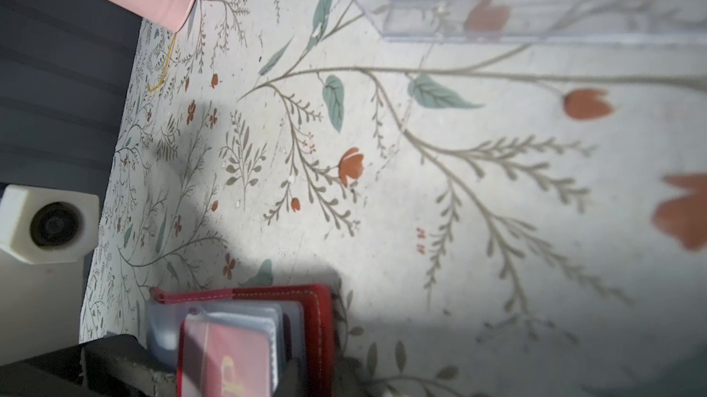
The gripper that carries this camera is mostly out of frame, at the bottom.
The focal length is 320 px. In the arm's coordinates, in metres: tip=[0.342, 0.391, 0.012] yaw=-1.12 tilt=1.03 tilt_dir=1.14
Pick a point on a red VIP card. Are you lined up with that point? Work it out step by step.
Red VIP card: at (224, 355)
Where the gripper would land if lowered vertically: (324, 379)
Gap right in the picture ≈ -0.023 m
Gap up in the picture ≈ 0.006 m
Picture right, in the arm's axes = (cos(yaw), sin(yaw)) = (cos(-1.12), sin(-1.12)) = (0.436, -0.900)
Picture up, in the arm's axes = (-sin(yaw), cos(yaw)) = (0.900, 0.436)
Move = gap right × picture right + gap up × picture up = -0.023 × (0.436, -0.900) + 0.006 × (0.900, 0.436) = (-0.005, 0.023) m
Goal = tip + move = (0.342, 0.391) + (-0.005, 0.023) = (0.337, 0.414) m
Distance to move = √((-0.005)² + 0.023²) = 0.024 m
Lined up (within 0.02 m)? 0.024 ≥ 0.02, so no
